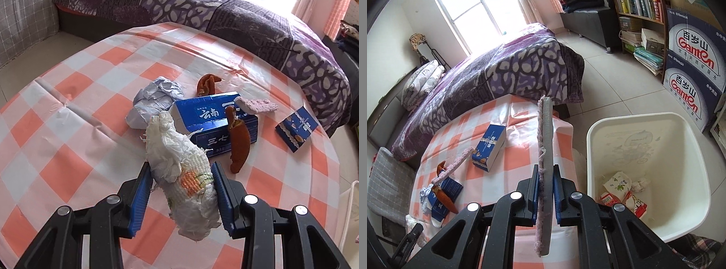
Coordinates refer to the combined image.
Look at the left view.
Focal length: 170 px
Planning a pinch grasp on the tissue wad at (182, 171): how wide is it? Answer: Looks like 3.6 cm.
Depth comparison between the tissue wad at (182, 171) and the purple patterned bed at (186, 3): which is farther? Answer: The purple patterned bed, I'd say.
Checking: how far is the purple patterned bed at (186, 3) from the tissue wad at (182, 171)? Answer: About 56.6 cm.
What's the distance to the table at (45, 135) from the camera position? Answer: Close to 18.3 cm.
